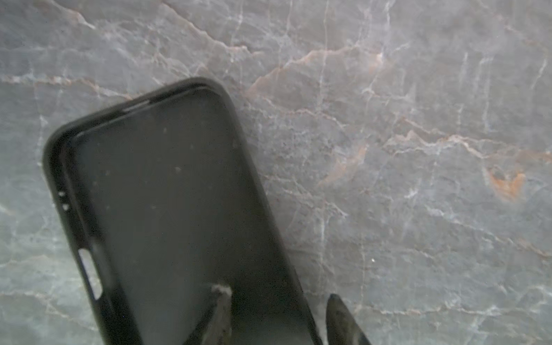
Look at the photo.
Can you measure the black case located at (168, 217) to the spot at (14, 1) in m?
Approx. 0.106 metres
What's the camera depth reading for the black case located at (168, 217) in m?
Approx. 0.095 metres
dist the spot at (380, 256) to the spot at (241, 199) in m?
Approx. 0.067 metres
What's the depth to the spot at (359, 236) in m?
Approx. 0.105 metres
